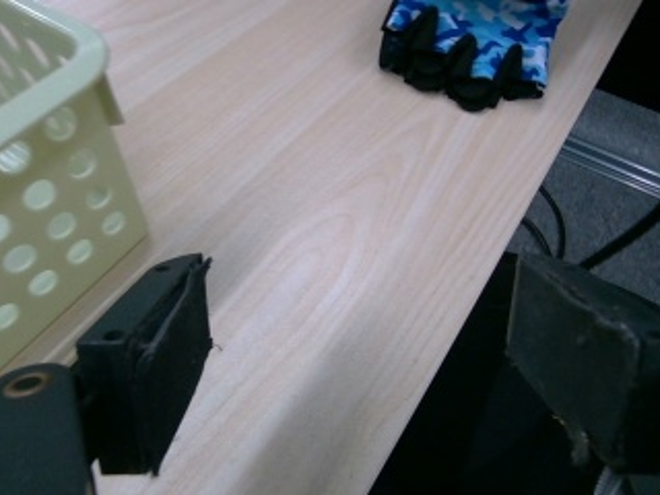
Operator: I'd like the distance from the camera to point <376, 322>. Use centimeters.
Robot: 16.8 cm
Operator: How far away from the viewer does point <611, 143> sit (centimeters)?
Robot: 121.5 cm
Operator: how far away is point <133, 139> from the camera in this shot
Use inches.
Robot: 8.4 in
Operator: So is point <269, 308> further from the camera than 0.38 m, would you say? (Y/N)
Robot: N
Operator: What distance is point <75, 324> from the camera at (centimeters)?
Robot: 16.0 cm
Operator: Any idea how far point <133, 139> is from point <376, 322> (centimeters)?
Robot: 14.5 cm
